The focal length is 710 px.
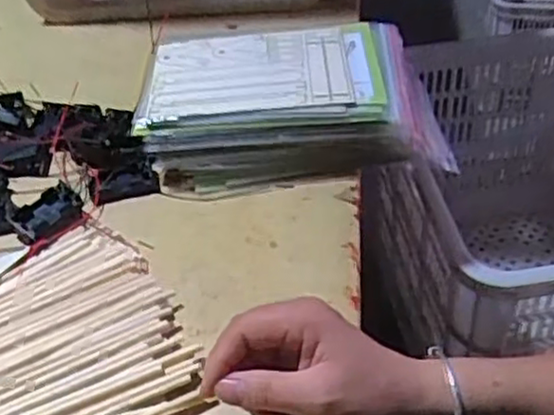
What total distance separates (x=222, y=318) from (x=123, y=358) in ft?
0.262

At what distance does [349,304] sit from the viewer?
53.0 centimetres

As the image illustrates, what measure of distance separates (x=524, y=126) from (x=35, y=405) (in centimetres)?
82.5

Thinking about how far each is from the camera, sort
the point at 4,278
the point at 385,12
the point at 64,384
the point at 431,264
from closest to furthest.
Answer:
the point at 64,384, the point at 4,278, the point at 431,264, the point at 385,12

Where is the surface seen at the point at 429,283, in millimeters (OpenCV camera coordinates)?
(179, 90, 839)

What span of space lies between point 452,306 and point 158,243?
1.069ft

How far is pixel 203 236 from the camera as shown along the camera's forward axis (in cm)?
58.7

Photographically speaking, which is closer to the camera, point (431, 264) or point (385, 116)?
point (385, 116)

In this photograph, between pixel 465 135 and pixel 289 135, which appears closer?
pixel 289 135

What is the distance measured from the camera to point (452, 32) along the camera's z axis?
246.4cm

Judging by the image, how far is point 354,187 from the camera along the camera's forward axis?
0.615 metres

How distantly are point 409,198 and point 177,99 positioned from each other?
0.318 metres

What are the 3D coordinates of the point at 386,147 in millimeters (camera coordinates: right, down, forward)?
(94, -52, 610)

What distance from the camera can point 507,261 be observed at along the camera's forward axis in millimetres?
1068

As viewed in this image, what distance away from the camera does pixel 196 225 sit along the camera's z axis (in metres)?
0.599

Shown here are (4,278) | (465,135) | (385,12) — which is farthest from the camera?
(385,12)

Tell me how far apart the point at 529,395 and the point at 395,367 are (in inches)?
3.32

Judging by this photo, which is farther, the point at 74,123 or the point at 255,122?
the point at 74,123

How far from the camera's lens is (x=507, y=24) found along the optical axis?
5.521 ft

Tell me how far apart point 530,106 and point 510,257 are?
8.83 inches

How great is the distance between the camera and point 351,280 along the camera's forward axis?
542mm

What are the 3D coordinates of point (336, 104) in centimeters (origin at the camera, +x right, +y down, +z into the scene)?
(5.0, -8.7, 60.1)

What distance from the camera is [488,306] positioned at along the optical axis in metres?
0.696
